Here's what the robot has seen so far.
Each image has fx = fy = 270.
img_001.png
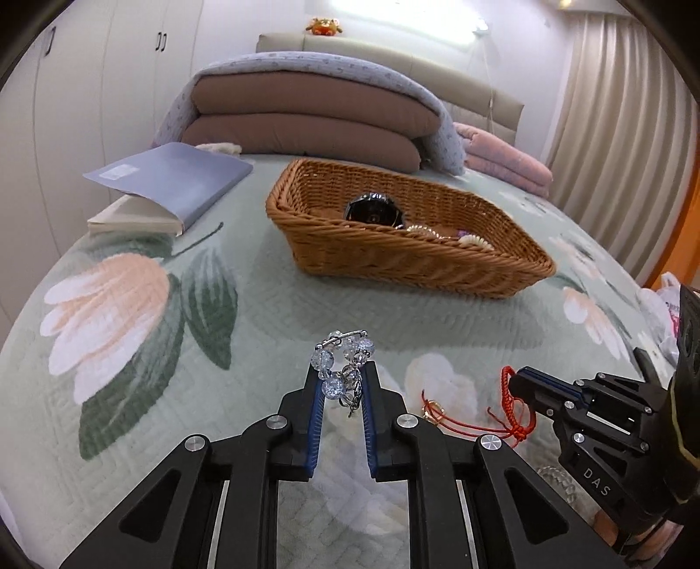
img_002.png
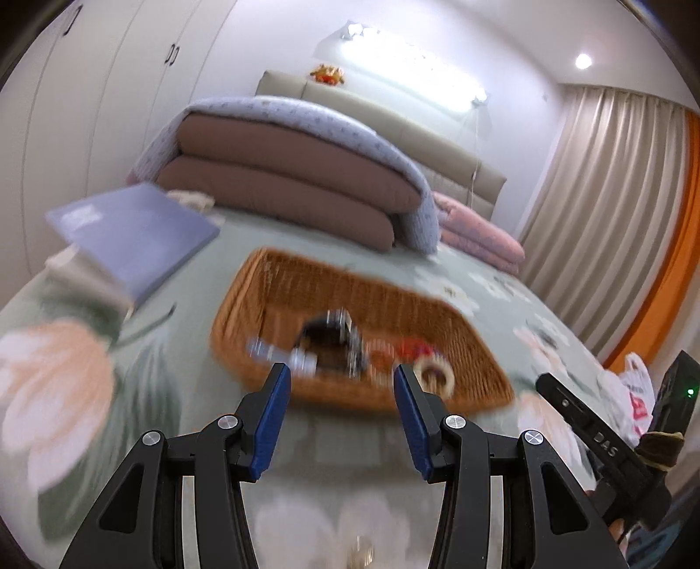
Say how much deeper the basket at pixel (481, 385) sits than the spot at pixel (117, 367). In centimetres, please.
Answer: 10.5
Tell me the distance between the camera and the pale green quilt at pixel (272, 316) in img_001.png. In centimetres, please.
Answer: 19.3
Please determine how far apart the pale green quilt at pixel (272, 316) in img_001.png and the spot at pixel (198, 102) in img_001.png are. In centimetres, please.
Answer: 61.7
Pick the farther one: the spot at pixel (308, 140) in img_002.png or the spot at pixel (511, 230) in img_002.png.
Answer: spot at pixel (511, 230) in img_002.png
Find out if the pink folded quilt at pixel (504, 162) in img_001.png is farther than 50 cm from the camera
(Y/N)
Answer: Y
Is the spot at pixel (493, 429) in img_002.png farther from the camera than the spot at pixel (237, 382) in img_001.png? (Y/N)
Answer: Y
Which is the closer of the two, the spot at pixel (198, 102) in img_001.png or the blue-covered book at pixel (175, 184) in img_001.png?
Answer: blue-covered book at pixel (175, 184) in img_001.png
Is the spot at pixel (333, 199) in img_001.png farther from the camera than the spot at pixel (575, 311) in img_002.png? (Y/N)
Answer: N
